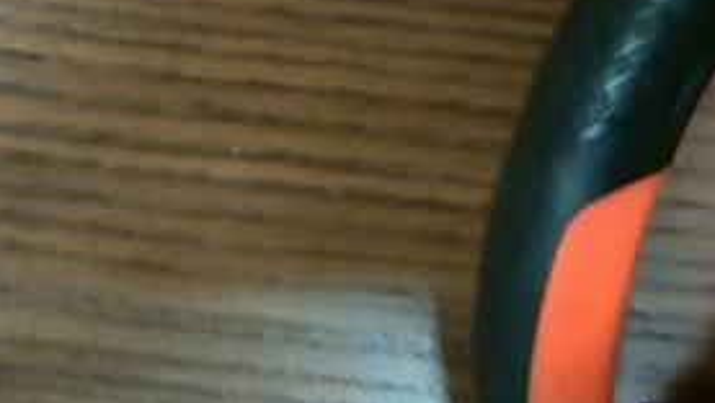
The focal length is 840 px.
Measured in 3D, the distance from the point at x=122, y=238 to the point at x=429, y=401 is 4.3 centimetres.
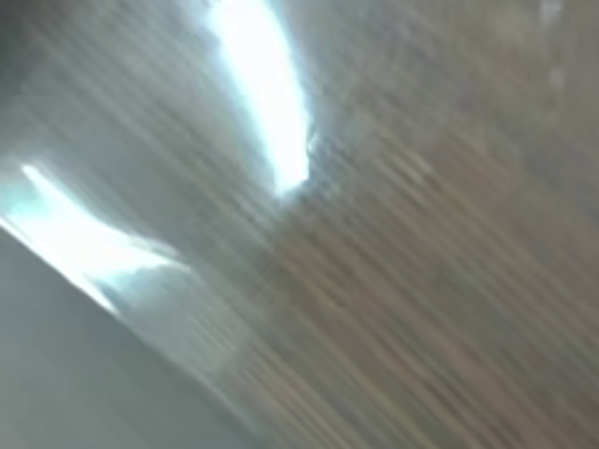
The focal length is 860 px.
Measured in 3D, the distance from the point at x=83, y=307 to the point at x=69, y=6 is 7.5 centimetres.
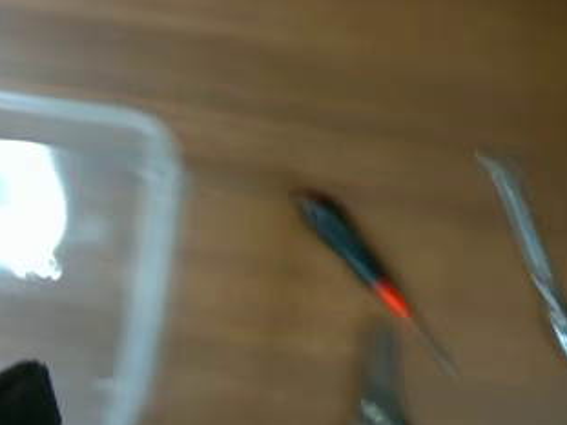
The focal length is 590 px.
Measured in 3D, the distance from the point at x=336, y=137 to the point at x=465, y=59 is 10.7 centimetres.
